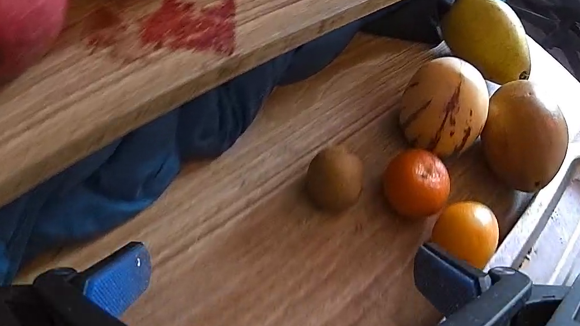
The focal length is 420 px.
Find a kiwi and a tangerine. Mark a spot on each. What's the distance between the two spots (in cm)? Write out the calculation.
Kiwi: pixel (333, 171), depth ≈ 18.4 cm
Tangerine: pixel (416, 182), depth ≈ 18.4 cm
Gap across the image ≈ 3.9 cm
Depth gap = 18.4 − 18.4 = 0.0 cm
Total distance = √(gap across the image² + depth gap²) = √(3.9² + 0.0²) = 3.9 cm
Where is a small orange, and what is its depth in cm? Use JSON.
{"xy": [467, 234], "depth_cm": 16.9}
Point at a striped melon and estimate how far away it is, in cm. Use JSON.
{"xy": [443, 106], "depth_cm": 19.3}
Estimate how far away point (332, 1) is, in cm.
18.0
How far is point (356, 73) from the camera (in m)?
0.252
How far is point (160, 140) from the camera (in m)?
0.175
